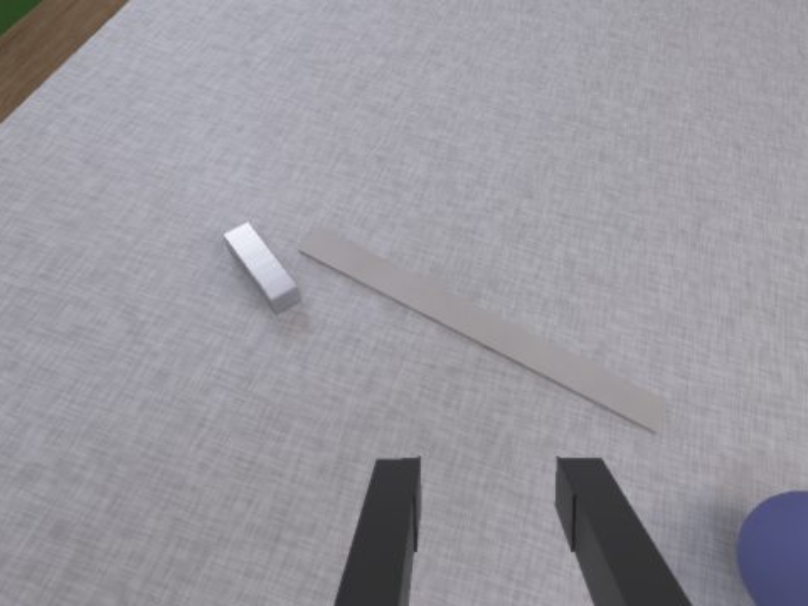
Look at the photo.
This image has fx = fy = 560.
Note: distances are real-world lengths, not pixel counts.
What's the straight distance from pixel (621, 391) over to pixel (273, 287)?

21 centimetres

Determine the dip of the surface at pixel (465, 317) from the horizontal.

0°

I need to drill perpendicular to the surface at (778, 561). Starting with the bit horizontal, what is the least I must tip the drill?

27°

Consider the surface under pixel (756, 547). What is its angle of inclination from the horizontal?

80°

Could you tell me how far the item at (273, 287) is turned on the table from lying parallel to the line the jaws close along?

51°

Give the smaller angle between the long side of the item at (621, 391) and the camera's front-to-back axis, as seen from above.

65°

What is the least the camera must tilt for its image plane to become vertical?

60°

